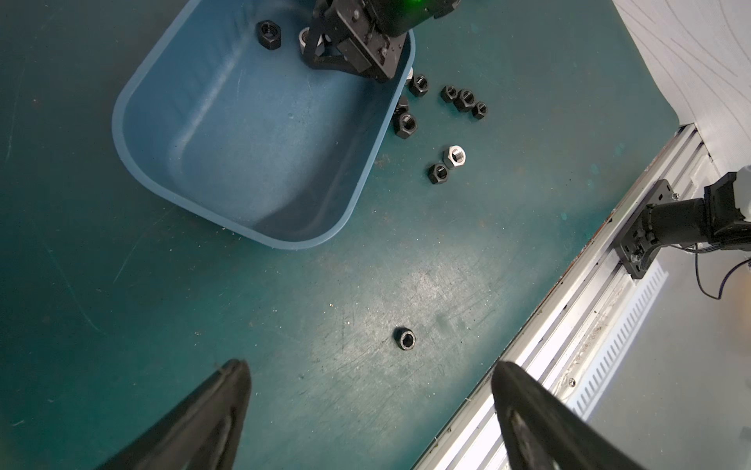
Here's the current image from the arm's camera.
**How far must I translate sideways so my jaws align with the lone nut near [405, 338]?
a. 4 cm to the left
b. 4 cm to the right**
b.

**Please report the distance between the lens and the lone nut near [405, 338].
a. 11 cm
b. 27 cm
c. 17 cm**
b.

**Along the gripper's axis, how far is the storage box near [122, 134] ahead of the jaws?
a. 7 cm
b. 5 cm
c. 16 cm
d. 11 cm**
d.

**Does the storage box near [122, 134] lie left or right of the jaws?
a. right
b. left**
b.

